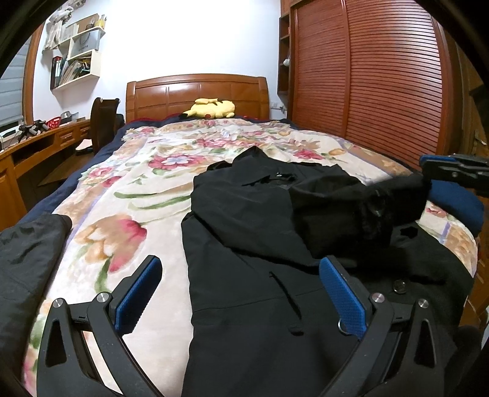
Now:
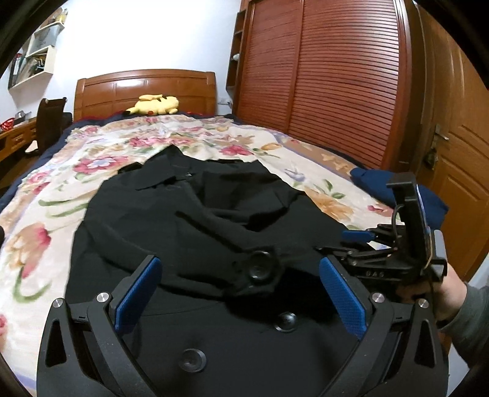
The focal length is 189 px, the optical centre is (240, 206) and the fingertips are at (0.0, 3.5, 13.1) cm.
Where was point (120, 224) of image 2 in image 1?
[244, 216]
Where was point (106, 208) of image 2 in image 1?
[220, 201]
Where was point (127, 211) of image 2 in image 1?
[245, 204]
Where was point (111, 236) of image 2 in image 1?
[241, 227]
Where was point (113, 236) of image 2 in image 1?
[243, 227]
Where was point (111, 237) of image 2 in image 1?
[241, 227]
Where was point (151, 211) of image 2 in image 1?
[267, 205]
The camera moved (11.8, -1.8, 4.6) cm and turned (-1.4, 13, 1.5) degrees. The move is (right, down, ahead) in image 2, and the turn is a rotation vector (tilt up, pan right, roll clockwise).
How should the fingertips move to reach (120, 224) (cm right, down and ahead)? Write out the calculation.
In image 1: (244, 216)
Lens distortion: too large to triangulate
Depth by eye ≈ 23.9 cm
Right of the camera ≈ -17.7 cm
Down from the camera ≈ 2.8 cm
Offset = (right, down, depth) − fingertips = (-17.7, 2.8, 23.9) − (0.0, 3.5, 13.1) = (-17.7, -0.7, 10.8) cm
Between the fingers? no
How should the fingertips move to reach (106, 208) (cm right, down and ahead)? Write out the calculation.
In image 1: (220, 201)
Lens distortion: too large to triangulate
Depth by eye ≈ 26.1 cm
Right of the camera ≈ -22.6 cm
Down from the camera ≈ 0.4 cm
Offset = (right, down, depth) − fingertips = (-22.6, 0.4, 26.1) − (0.0, 3.5, 13.1) = (-22.6, -3.1, 13.0) cm
Between the fingers? no
